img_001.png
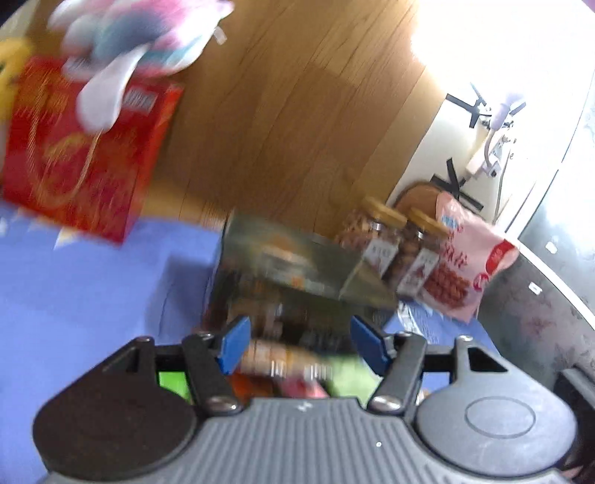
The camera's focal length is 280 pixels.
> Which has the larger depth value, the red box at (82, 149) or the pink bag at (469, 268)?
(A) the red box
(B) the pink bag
B
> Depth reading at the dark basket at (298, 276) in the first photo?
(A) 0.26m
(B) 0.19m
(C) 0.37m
A
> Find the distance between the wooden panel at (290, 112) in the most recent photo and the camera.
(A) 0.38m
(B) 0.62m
A
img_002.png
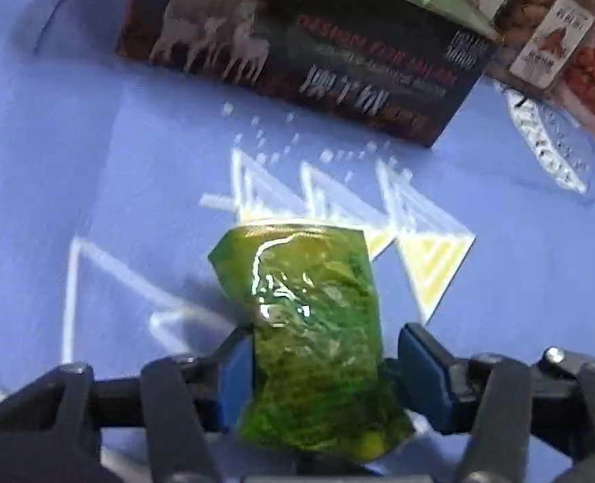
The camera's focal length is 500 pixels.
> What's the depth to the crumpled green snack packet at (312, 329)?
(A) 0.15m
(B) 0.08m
A
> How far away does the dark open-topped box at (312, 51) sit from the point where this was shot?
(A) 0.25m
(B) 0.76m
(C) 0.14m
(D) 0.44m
A
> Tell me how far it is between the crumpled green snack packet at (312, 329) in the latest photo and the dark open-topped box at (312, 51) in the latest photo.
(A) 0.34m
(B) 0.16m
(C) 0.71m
B
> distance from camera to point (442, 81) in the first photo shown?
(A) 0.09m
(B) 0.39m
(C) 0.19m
B
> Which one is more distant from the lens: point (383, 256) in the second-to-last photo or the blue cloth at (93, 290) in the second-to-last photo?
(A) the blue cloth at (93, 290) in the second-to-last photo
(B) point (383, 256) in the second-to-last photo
B
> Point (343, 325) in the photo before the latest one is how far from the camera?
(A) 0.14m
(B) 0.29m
B
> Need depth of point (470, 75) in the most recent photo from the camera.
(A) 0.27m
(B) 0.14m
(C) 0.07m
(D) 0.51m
A
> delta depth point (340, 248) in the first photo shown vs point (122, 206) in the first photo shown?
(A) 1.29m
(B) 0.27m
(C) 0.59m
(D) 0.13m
D
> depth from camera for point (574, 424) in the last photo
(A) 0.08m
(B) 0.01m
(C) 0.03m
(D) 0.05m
A
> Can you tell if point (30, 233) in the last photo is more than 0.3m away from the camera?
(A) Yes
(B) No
B
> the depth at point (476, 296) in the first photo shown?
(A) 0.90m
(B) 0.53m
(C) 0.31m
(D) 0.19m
B
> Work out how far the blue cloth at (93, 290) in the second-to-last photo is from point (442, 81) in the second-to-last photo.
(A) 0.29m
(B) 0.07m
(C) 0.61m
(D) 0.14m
C
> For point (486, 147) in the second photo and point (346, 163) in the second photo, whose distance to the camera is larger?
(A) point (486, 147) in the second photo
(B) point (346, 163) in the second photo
A
